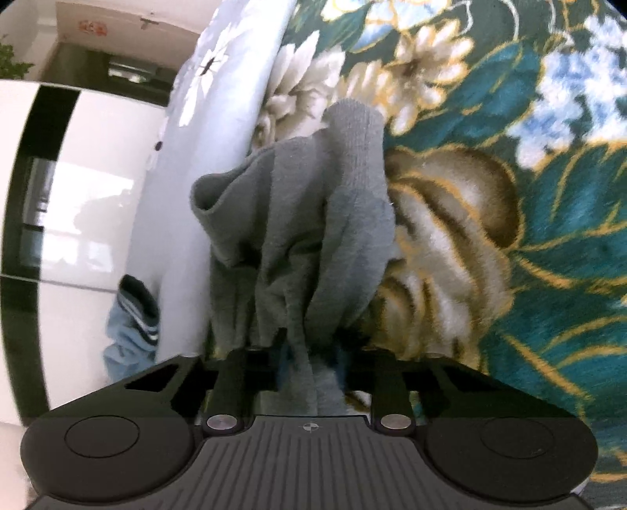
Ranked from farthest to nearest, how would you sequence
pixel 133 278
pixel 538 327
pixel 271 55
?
pixel 133 278
pixel 271 55
pixel 538 327

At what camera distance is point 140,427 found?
4.9 cm

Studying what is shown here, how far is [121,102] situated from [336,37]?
5.149 feet

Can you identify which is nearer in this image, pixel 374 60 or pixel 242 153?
pixel 374 60

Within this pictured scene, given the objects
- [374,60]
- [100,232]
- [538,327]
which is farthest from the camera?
[100,232]

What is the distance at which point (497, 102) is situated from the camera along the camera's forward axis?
3.94 inches

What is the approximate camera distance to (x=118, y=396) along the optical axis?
5.8 centimetres

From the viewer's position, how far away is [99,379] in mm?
1357

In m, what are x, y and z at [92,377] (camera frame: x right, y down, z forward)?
(-1.318, 0.672, 1.328)

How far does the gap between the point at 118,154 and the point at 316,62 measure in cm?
149.5

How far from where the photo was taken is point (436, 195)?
12.6 centimetres

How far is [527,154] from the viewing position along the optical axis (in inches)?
3.55

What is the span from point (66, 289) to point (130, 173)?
2.424 ft

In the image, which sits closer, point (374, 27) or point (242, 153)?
point (374, 27)

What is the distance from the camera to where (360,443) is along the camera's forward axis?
0.166 ft

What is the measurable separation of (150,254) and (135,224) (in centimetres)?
73.8

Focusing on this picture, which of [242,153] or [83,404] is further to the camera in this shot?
[242,153]

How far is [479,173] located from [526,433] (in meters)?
0.105

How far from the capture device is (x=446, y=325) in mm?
115

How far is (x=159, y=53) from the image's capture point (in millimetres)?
2063

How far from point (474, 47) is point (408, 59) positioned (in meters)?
0.047

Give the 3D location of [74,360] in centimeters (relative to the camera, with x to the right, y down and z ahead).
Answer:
(-139.2, 55.3, 125.7)

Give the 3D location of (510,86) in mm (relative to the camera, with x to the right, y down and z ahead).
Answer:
(94, -85, 93)
